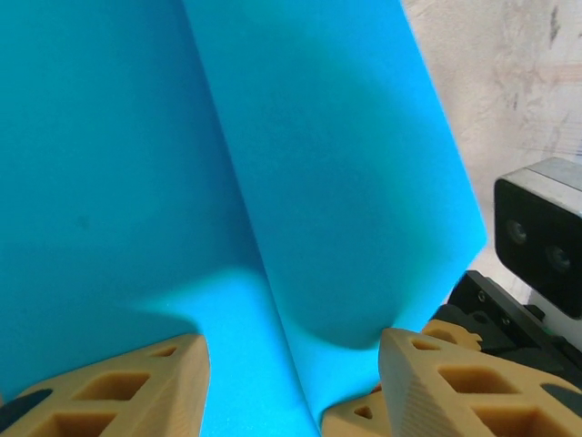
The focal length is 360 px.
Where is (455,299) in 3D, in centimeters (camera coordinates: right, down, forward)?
(8.2, 4.1, 17.2)

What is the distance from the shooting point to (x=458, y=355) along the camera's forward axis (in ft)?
0.24

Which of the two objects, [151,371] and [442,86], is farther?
[442,86]

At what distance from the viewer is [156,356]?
0.256 feet

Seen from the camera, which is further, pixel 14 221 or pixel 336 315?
pixel 336 315

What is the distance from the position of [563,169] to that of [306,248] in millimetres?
97

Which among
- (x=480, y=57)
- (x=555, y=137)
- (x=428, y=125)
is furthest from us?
(x=555, y=137)

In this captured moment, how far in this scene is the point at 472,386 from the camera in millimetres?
72

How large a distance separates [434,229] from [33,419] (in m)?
0.09

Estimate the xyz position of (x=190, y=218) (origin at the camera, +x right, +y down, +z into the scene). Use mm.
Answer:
(-22, 0, 81)

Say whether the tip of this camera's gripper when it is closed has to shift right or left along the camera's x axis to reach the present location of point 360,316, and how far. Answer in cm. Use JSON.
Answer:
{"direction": "right", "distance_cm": 2.0}

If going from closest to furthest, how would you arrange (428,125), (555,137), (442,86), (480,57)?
(428,125), (442,86), (480,57), (555,137)

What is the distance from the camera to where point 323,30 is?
0.08 metres

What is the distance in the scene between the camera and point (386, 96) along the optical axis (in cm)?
8.6

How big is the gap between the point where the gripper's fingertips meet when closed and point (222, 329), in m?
0.02

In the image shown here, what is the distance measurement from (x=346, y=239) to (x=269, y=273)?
0.02 metres

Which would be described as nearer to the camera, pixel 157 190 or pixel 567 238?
pixel 157 190

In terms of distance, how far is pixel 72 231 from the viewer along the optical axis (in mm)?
65

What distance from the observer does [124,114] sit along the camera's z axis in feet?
0.21

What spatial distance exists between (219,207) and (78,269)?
0.03 m

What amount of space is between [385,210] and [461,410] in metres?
0.05

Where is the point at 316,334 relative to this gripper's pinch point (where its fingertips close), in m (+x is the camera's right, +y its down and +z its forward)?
(0.007, 0.000, 0.008)

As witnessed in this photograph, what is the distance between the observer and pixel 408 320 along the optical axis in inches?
4.08

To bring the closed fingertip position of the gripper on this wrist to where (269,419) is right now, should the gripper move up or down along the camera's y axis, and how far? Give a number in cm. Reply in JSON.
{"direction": "down", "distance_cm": 3.6}

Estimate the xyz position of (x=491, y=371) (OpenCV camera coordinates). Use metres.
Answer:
(0.040, 0.030, 0.068)

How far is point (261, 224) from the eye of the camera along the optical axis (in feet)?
0.29
